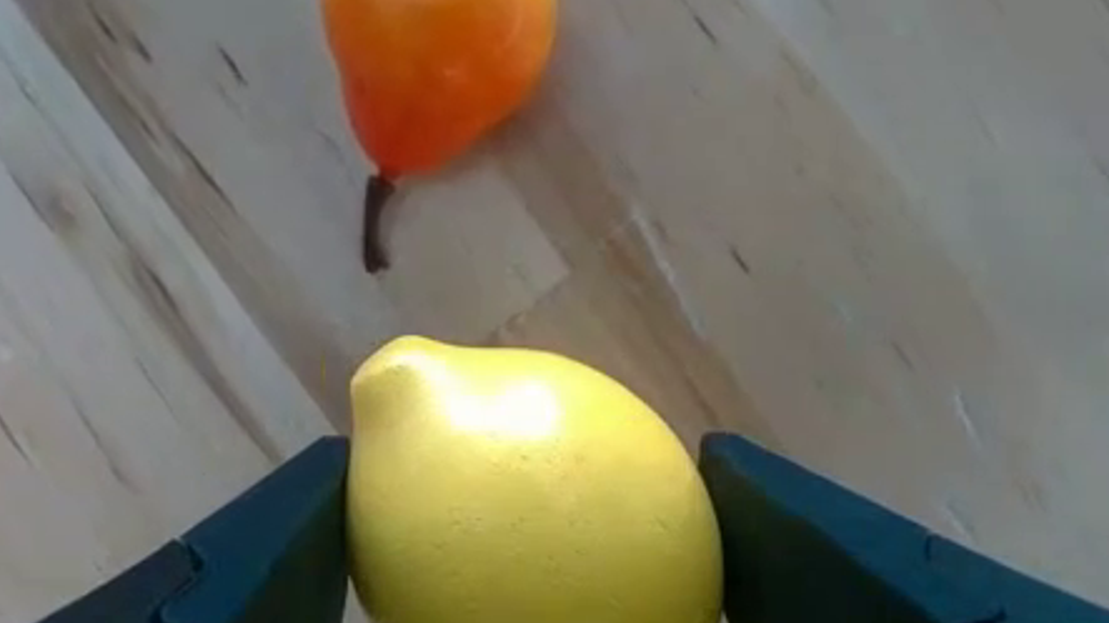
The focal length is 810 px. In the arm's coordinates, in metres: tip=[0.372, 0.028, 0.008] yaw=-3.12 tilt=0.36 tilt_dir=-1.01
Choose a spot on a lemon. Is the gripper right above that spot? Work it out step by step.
Lemon: at (536, 564)
Where the gripper would land: (541, 463)
Error right in the picture ≈ 0.002 m
Error up in the picture ≈ -0.005 m
Picture right, in the arm's axes = (cos(yaw), sin(yaw)) = (cos(-3.12), sin(-3.12)) = (-1.000, -0.022)
Picture up, in the arm's axes = (-sin(yaw), cos(yaw)) = (0.022, -1.000)
Move = error right × picture right + error up × picture up = 0.002 × (-1.000, -0.022) + (-0.005) × (0.022, -1.000) = (-0.002, 0.005) m
Goal = tip + move = (0.372, 0.028) + (-0.002, 0.005) = (0.370, 0.033) m
Length of the move = √((-0.002)² + 0.005²) = 0.005 m
Lined up (within 0.02 m)? 0.005 < 0.02, so yes
